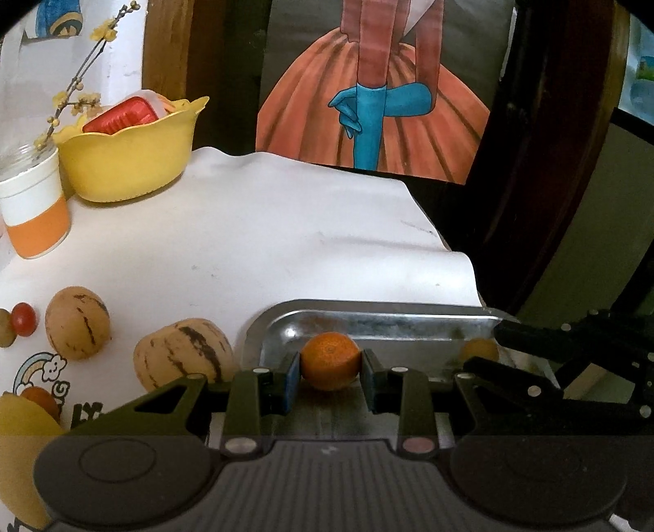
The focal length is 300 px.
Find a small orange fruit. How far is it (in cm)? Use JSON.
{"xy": [330, 359], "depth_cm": 14.0}
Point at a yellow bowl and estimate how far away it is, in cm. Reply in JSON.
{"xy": [135, 161], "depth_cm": 24.7}
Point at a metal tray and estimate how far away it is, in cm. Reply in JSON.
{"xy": [419, 337], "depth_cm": 20.0}
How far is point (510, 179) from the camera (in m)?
0.755
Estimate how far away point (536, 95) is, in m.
0.582
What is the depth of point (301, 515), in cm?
4.1
